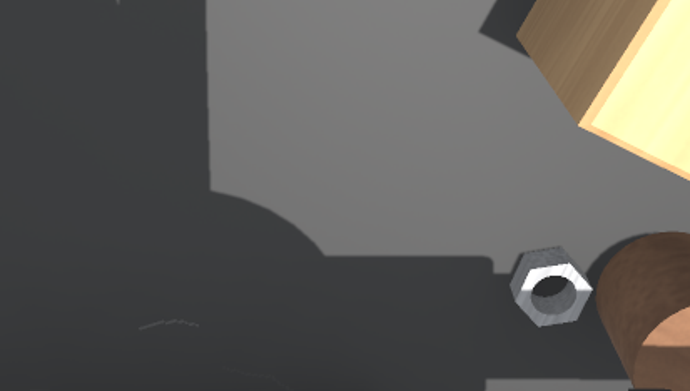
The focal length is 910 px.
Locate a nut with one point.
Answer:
(558, 303)

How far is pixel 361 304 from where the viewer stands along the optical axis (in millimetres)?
185

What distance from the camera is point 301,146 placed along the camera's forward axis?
0.171 m

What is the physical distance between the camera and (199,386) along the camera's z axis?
0.193 meters

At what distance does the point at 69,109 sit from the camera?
168 millimetres

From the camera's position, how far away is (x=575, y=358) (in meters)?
0.190

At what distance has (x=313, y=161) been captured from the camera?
17.2 centimetres

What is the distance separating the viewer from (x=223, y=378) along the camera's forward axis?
0.192 metres
